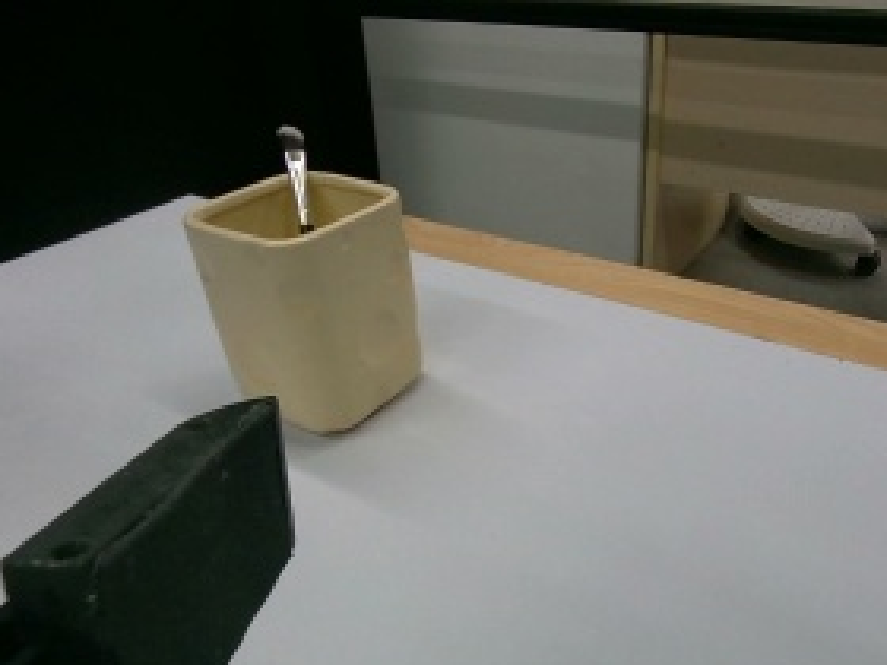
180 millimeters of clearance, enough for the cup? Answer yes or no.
Yes.

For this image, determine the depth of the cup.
300 millimeters.

